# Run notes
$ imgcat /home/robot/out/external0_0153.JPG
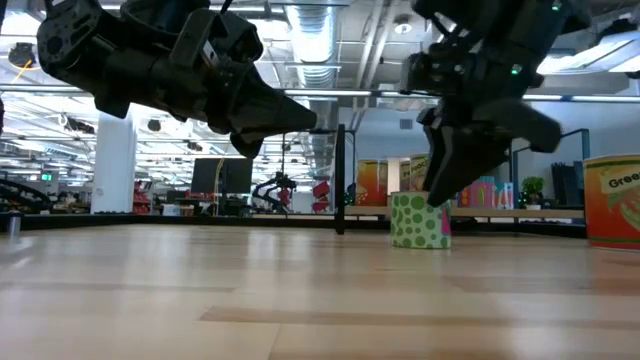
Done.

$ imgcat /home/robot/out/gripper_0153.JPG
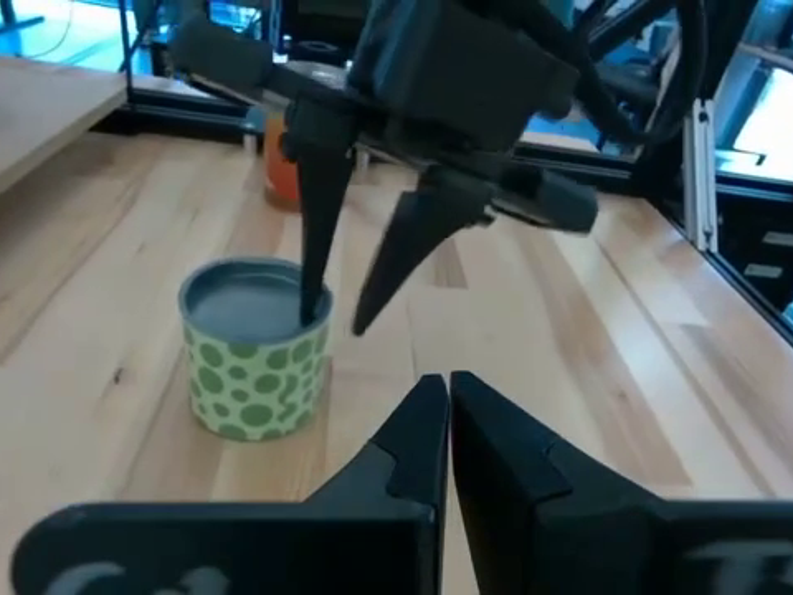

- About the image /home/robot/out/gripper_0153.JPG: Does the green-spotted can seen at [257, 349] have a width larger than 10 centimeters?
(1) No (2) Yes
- (1) No
